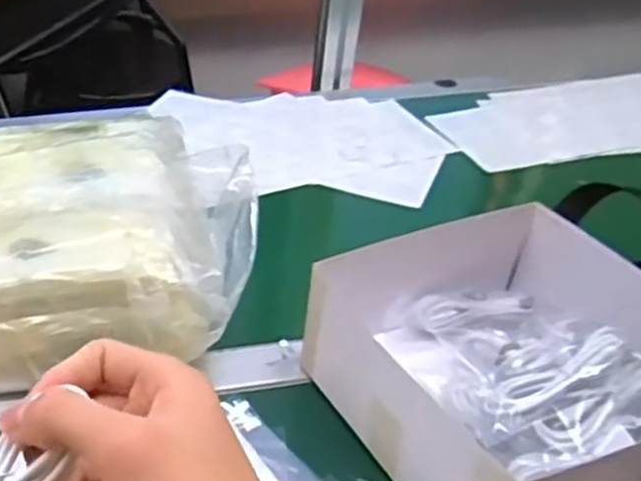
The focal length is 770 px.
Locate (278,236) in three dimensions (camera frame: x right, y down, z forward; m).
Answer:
(-0.048, -0.004, 0.847)

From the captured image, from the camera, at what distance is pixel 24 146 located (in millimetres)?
594

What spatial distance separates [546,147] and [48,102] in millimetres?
1017

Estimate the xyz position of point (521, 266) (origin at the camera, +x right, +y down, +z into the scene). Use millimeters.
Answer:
(155, 22, 657)

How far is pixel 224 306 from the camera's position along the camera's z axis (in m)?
0.53

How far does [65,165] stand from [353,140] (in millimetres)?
396

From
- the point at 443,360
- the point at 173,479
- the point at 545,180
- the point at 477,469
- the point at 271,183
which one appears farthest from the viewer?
the point at 545,180

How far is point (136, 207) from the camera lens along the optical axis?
21.07 inches

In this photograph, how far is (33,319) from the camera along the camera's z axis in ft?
1.66

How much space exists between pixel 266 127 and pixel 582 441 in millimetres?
511

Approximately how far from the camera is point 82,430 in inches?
9.30

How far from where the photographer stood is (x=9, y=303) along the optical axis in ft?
1.60

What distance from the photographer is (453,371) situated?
21.88 inches

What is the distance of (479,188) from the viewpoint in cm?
83.2

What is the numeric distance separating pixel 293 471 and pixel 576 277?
26.4cm

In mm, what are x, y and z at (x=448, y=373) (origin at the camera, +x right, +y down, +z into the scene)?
(85, 93, 554)

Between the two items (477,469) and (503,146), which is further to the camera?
(503,146)

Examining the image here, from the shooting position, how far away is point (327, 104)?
38.27 inches

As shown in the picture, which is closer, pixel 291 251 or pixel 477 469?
pixel 477 469

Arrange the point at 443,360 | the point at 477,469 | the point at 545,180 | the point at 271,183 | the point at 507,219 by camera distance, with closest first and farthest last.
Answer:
1. the point at 477,469
2. the point at 443,360
3. the point at 507,219
4. the point at 271,183
5. the point at 545,180

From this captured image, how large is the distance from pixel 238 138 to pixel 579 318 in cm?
40.8

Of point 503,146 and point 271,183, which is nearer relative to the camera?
point 271,183

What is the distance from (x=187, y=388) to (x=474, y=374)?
310 millimetres
